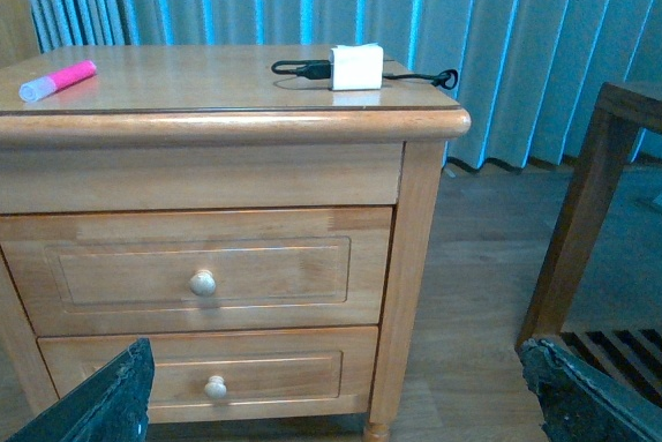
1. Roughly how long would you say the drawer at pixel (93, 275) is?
Roughly 37.0 cm.
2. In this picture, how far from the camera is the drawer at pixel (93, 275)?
Depth: 45.3 cm.
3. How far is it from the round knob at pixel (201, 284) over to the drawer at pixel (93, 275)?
Somewhere around 10.8 cm.
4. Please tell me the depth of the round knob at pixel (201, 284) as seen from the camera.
Roughly 44.7 cm from the viewpoint.
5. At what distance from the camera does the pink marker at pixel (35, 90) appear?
Depth: 38.5 cm.
